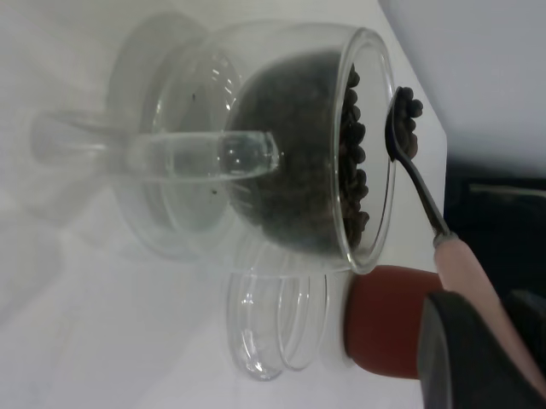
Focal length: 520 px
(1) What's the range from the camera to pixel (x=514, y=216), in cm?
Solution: About 128.3 centimeters
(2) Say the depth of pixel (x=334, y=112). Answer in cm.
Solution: About 16.8 centimeters
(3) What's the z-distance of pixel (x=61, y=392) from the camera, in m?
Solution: About 0.172 meters
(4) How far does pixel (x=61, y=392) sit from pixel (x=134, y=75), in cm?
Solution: About 11.3 centimeters
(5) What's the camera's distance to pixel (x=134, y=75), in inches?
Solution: About 7.6 inches
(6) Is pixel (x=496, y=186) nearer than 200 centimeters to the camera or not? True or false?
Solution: True
